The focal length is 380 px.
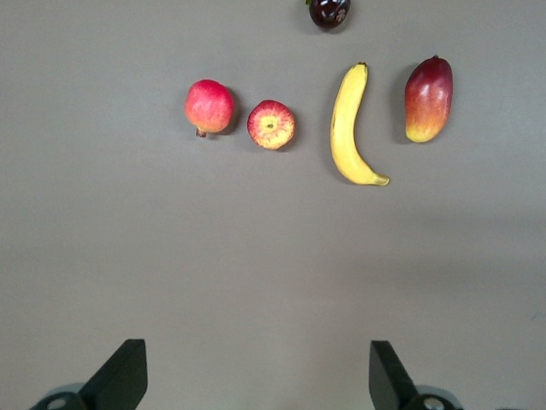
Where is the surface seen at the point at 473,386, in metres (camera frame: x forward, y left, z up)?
(0.644, -0.353, -0.319)

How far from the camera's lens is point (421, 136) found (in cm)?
56.9

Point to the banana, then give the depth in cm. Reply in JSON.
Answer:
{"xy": [349, 125], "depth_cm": 58.4}

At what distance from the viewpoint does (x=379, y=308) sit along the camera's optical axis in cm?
64.9

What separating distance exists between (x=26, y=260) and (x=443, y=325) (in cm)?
77.4

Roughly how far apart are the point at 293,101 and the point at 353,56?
0.117 meters

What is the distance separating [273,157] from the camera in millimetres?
641

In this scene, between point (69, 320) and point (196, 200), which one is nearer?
point (196, 200)

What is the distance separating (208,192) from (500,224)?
0.488m

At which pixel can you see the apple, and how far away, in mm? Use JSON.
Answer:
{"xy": [271, 125], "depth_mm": 574}

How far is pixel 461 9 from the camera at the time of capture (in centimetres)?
57.3

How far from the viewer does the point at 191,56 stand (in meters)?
0.636

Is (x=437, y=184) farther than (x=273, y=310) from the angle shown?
No

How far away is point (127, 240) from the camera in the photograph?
694mm

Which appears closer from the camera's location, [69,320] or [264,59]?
[264,59]

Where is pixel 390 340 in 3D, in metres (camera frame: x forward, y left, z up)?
(0.653, -0.207, -0.238)

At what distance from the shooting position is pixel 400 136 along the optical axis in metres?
0.610

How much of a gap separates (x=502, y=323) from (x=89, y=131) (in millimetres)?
784

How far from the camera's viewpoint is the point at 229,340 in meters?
0.694
